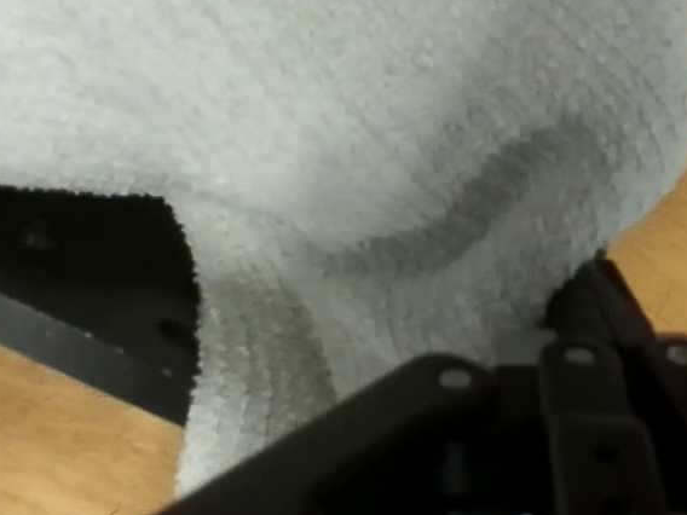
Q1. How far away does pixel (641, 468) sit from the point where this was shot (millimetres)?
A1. The camera is 95 mm from pixel (641, 468).

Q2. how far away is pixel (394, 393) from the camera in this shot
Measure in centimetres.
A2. Maybe 11.8 cm.

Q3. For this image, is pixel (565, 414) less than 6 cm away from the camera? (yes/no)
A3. no

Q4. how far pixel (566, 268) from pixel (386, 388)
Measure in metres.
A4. Best guess: 0.050 m.

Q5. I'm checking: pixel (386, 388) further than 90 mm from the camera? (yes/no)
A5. yes

